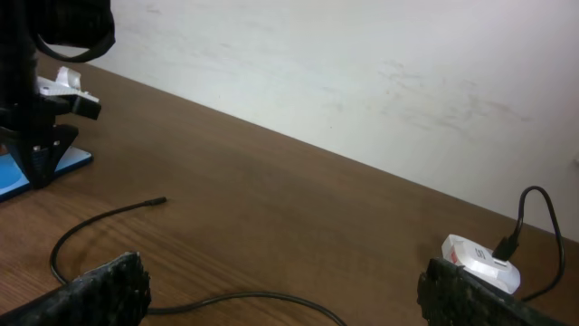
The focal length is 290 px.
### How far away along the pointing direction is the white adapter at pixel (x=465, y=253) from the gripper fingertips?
about 190 millimetres

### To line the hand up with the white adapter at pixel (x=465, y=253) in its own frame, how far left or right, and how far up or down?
right: 203 millimetres, then down: 162 millimetres

